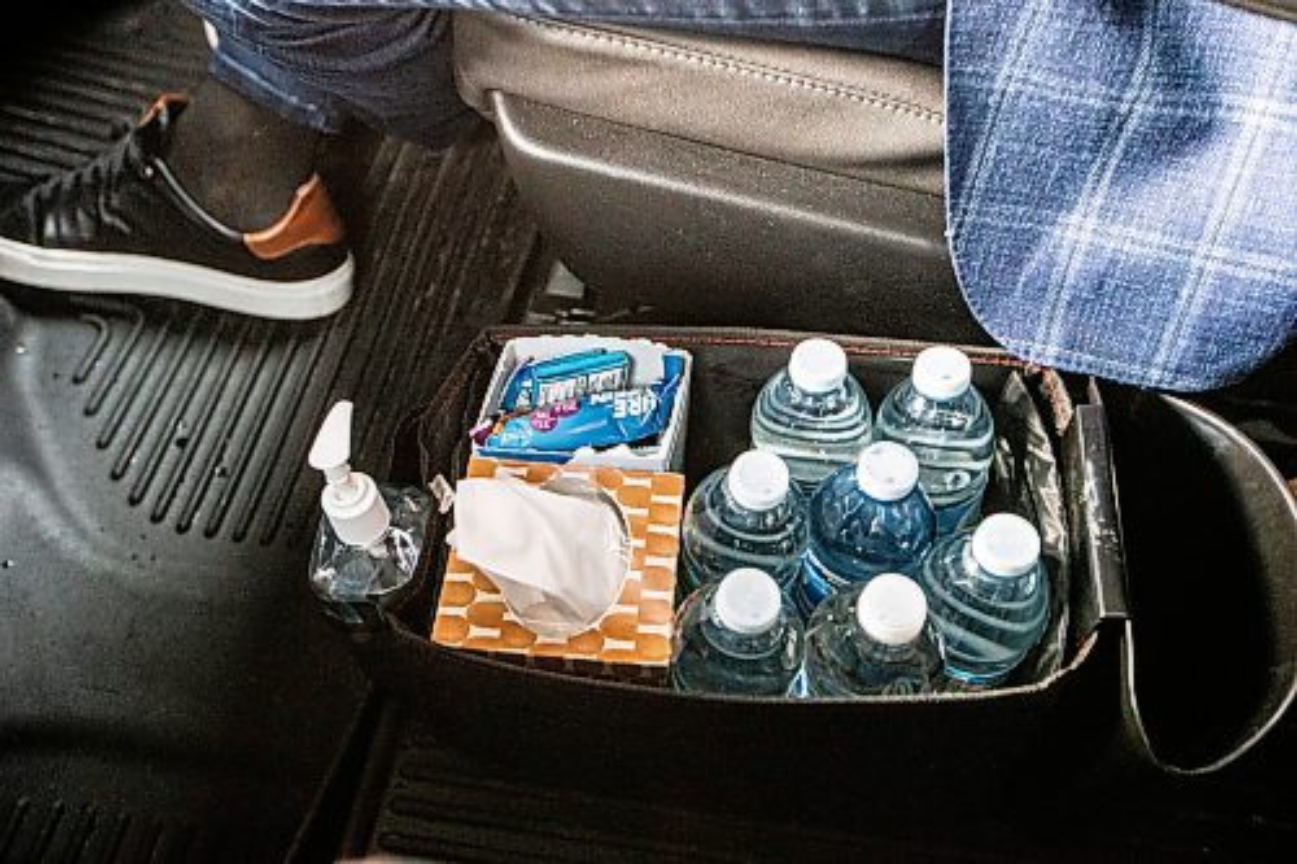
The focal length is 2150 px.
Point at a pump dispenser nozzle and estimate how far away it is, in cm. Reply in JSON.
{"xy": [346, 483], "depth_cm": 107.9}
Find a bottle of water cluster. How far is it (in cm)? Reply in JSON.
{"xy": [942, 434], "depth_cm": 114.5}
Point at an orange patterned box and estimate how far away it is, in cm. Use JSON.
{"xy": [621, 626], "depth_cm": 107.5}
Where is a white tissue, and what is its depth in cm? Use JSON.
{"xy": [546, 548], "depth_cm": 107.5}
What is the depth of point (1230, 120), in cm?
94.9
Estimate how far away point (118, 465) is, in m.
1.417
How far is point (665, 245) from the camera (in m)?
1.112
